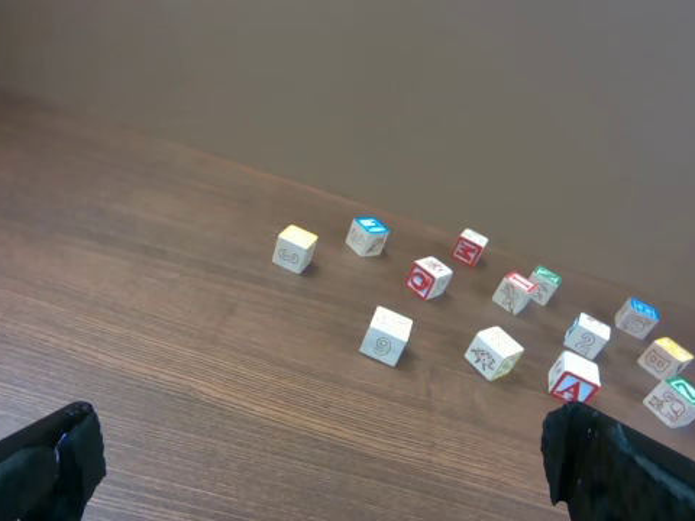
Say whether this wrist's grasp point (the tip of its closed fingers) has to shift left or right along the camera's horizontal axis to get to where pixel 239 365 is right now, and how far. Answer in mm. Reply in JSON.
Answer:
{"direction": "left", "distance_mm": 70}

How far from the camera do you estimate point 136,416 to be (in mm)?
264

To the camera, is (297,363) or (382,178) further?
(382,178)

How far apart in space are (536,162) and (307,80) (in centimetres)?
29.4

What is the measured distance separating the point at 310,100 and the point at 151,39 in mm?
200

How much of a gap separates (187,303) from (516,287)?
324mm

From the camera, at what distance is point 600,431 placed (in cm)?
8.3

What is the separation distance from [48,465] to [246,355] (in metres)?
0.257

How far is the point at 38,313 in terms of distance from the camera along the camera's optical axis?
30.3 centimetres

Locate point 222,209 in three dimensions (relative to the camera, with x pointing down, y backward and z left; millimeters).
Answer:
(-54, -494, 133)

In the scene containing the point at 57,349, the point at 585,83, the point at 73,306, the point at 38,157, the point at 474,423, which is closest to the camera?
the point at 57,349

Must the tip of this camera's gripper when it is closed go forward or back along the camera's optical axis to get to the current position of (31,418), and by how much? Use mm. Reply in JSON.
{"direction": "forward", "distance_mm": 147}

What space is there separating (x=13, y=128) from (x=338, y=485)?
51.4 centimetres

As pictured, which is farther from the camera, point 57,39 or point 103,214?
point 57,39

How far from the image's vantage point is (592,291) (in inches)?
23.99

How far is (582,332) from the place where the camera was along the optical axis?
463 mm

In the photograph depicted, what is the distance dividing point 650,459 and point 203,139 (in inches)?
23.96

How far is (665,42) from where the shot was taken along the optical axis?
0.505 meters

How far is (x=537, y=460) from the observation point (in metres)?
0.334

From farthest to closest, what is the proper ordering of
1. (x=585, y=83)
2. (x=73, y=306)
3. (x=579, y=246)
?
(x=579, y=246), (x=585, y=83), (x=73, y=306)

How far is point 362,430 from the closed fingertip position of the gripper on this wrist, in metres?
0.227

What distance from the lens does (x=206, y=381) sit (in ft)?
0.985

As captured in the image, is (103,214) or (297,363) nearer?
(297,363)

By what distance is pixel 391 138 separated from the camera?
58.1 cm

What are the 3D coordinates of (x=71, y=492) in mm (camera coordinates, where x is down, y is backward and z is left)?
(43, -84, 51)

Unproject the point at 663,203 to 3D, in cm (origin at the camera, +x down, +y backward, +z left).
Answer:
(-7.1, -59.1, -39.1)

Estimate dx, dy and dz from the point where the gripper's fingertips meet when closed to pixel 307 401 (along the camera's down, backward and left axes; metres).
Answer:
(0.060, -0.218, 0.023)
